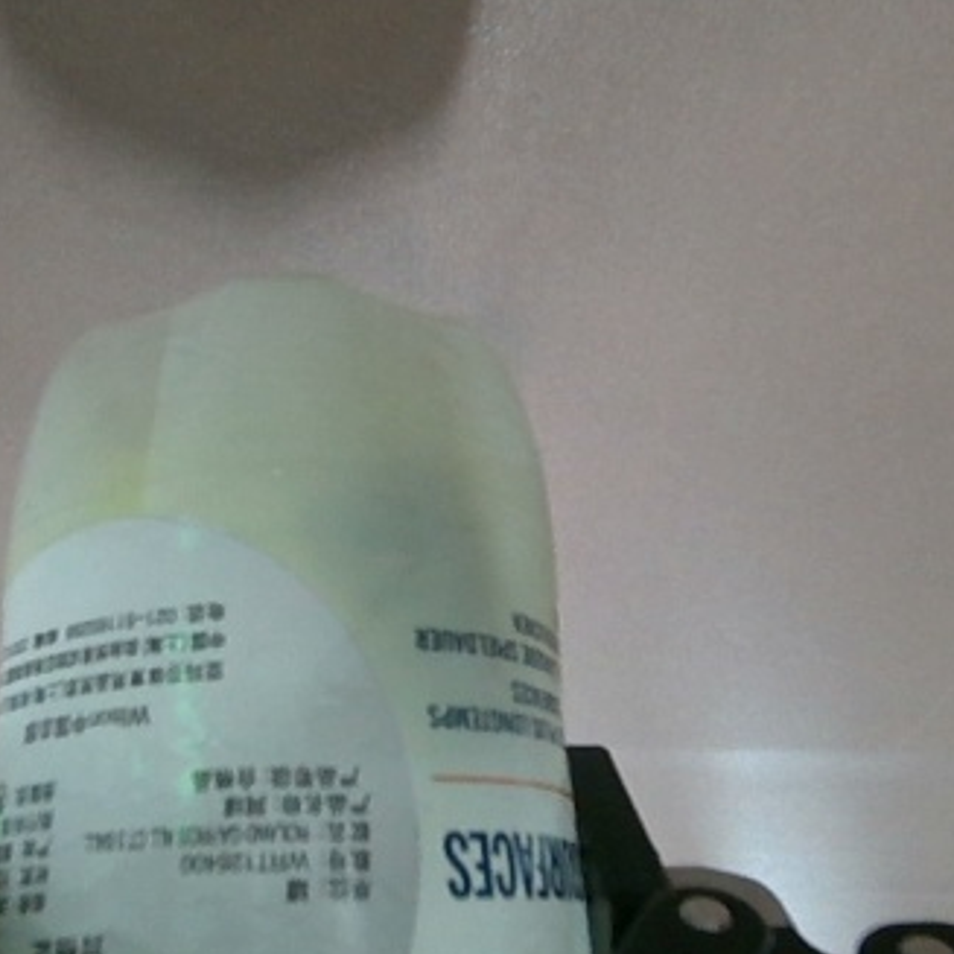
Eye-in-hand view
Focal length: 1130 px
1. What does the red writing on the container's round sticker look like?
The sticker's writing is black, not red.
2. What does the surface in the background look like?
A plain, pale greyish surface
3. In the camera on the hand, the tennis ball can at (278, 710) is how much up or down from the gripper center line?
1.4 in up
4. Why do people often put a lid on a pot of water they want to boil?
A lid keeps the heat in, so the water boils faster.
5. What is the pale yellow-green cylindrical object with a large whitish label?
A can of tennis balls
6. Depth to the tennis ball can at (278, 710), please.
4.5 in
